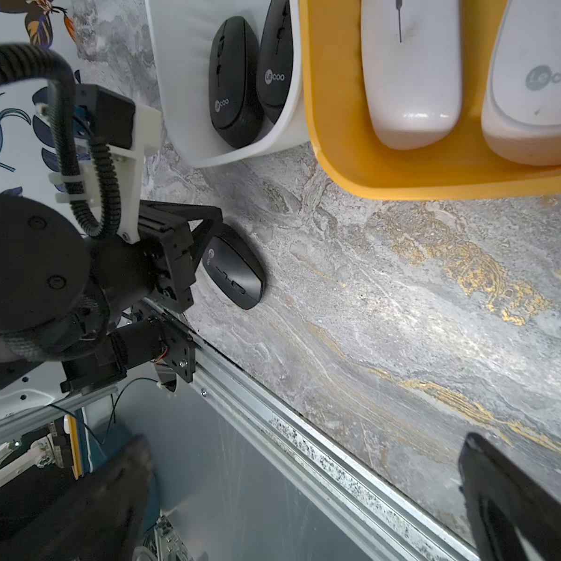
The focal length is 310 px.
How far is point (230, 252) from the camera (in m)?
0.32
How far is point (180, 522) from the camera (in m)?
0.65
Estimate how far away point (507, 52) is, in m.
0.14
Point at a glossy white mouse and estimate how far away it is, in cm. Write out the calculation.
Location: (408, 30)
Opposite edges: (363, 75), (461, 72)
Size in pixels = √((461 − 363)² + (75 − 72)²) = 98 px
Real size ≈ 5.3 cm
Depth = focal length × real size ÷ size in pixels = 310 × 5.3 ÷ 98 = 16.8 cm
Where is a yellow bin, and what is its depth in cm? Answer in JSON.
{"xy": [368, 164], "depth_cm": 18.7}
